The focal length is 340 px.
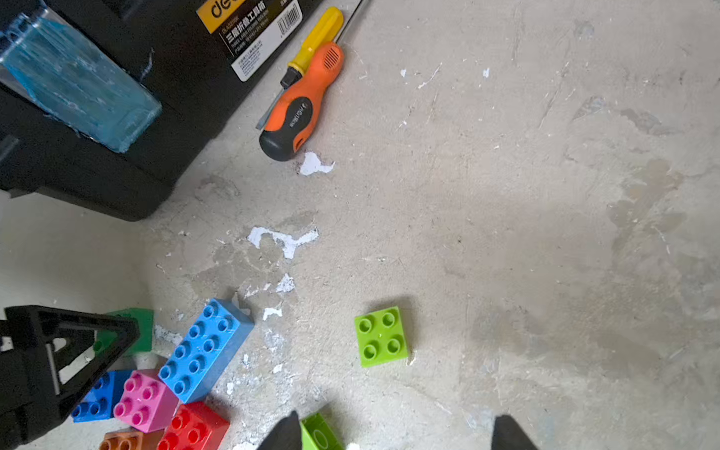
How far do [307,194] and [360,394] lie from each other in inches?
6.05

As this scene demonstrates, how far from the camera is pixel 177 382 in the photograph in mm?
245

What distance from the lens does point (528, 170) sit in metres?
0.248

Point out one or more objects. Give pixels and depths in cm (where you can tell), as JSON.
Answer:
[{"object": "small red brick", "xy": [192, 436], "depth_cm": 23.3}, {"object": "dark blue brick", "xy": [96, 397]}, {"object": "long light-blue brick", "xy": [205, 348], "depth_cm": 24.8}, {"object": "thinner yellow-handled screwdriver", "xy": [317, 39], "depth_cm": 32.2}, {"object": "pink brick", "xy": [143, 400], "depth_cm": 25.1}, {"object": "tipped lime brick", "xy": [320, 449], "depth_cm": 20.2}]

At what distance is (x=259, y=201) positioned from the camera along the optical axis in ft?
0.991

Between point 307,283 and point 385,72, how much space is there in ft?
0.614

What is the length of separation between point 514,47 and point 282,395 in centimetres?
32.1

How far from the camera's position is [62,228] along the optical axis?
35.1 centimetres

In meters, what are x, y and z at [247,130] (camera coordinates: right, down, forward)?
(-0.101, -0.080, 0.330)

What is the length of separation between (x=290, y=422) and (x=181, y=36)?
0.892ft

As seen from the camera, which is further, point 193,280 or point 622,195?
point 193,280

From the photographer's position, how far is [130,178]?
0.291m

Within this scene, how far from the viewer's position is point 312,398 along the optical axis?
240 mm

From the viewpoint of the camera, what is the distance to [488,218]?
245 millimetres

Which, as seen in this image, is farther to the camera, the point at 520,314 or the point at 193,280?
the point at 193,280

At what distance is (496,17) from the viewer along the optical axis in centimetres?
29.8

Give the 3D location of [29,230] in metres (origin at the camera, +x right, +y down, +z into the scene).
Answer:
(-0.319, 0.007, 0.361)

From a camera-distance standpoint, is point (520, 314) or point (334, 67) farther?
point (334, 67)
